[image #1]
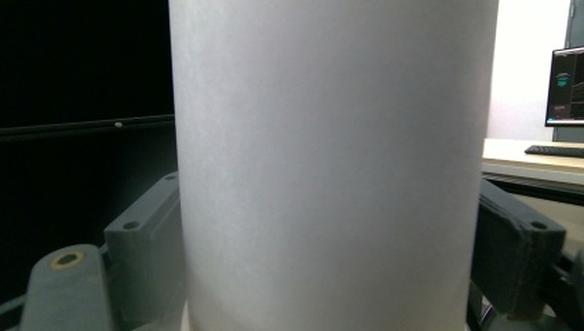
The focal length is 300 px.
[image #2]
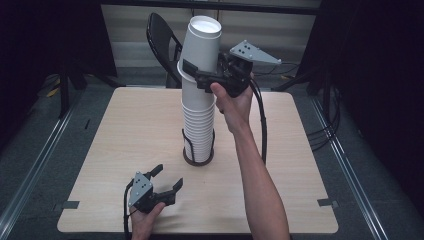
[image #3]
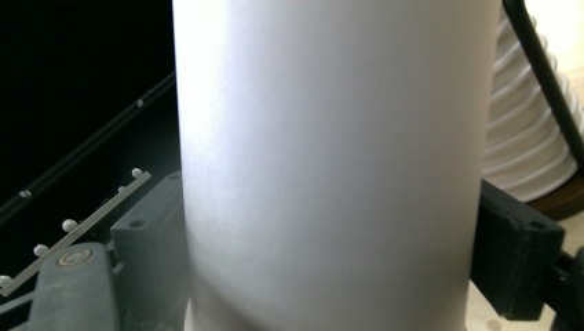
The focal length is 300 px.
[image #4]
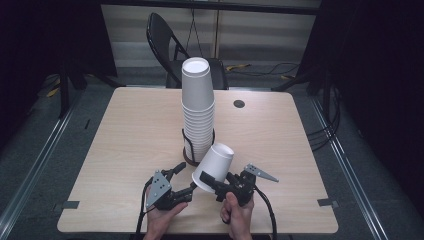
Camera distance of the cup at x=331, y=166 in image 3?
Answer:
2.0 in
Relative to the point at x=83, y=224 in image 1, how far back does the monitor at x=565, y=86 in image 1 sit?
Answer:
13.0 in
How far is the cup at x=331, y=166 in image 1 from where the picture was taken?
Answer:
2.0 in
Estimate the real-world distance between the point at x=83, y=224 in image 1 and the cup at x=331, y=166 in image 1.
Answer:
48.8 in
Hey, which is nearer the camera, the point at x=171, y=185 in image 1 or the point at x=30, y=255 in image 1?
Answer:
the point at x=171, y=185 in image 1
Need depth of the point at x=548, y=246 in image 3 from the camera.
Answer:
2.5 in
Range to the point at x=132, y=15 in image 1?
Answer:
40.1 in
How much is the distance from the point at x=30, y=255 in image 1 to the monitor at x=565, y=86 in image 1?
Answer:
87.7 in
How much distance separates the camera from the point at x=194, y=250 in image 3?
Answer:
2.7 in
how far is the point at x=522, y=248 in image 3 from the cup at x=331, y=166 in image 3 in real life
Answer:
1.9 in
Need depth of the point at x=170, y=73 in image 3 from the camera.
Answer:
47.7 in
